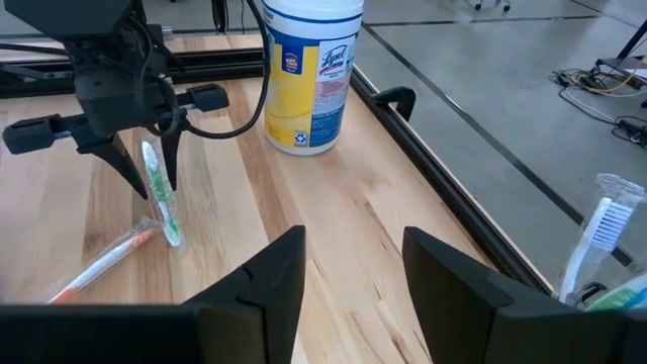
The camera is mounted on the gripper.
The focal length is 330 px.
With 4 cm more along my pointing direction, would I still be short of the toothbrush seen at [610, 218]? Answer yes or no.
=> yes
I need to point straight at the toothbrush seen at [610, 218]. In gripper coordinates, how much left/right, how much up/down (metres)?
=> right 0.161 m, then down 0.033 m
